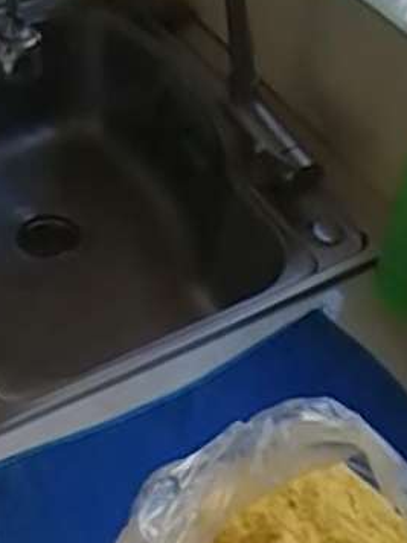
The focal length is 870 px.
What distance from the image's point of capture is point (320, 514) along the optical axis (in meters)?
0.56

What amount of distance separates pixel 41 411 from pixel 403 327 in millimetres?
344

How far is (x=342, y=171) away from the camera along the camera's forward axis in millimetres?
1009

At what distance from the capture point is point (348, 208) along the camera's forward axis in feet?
3.34

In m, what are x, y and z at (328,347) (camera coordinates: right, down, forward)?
(0.109, 0.066, 0.765)

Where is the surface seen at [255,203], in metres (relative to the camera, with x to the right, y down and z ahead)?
(0.055, -0.072, 0.924)

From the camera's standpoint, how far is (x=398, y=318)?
0.83 m

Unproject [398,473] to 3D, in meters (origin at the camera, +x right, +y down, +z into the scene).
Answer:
(0.116, 0.120, 0.523)

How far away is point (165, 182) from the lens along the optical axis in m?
1.11

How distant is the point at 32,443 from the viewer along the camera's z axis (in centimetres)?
71.6

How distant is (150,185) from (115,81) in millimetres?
179

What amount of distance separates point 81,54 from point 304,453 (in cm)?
93.5

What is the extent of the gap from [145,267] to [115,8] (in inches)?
16.71

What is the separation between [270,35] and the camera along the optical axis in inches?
40.88

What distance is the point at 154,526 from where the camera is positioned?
0.45 meters

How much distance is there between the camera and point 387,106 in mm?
984

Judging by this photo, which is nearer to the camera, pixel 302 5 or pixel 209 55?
pixel 302 5

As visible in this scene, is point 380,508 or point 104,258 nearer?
point 380,508

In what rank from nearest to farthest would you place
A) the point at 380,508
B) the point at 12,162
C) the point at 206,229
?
the point at 380,508
the point at 206,229
the point at 12,162

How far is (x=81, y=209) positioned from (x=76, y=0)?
1.019ft

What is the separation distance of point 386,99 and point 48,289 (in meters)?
0.45

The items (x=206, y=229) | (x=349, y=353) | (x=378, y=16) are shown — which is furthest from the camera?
(x=206, y=229)

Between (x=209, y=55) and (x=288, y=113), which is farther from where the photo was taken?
(x=209, y=55)
